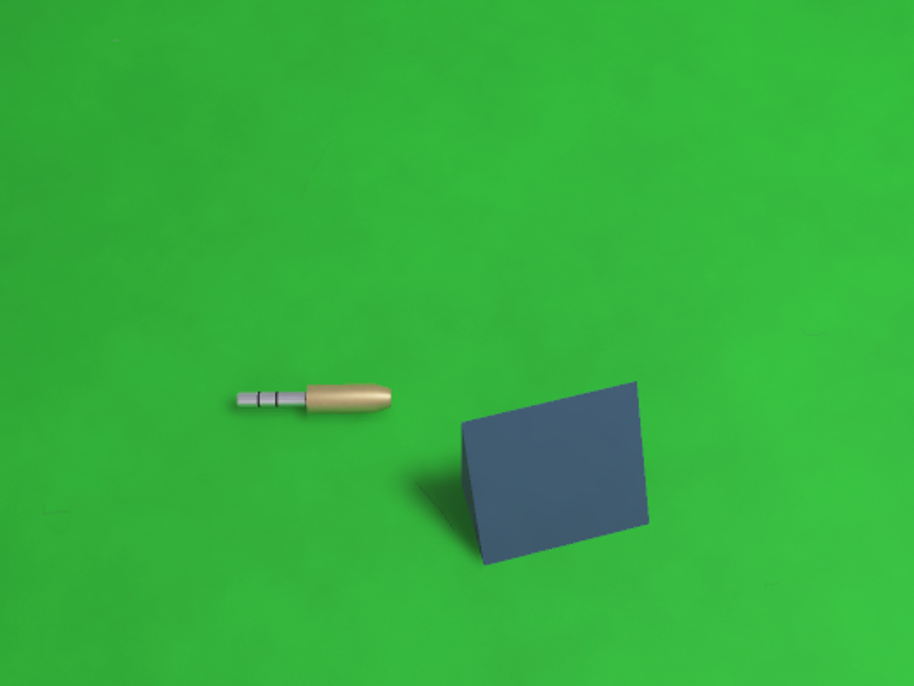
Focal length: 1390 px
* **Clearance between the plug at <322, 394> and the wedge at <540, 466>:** 0.04 meters
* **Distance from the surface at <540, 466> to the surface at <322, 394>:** 0.10 meters
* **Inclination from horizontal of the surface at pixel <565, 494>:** 57°
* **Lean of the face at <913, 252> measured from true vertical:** 90°
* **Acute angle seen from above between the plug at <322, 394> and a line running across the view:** 0°
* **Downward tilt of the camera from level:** 61°
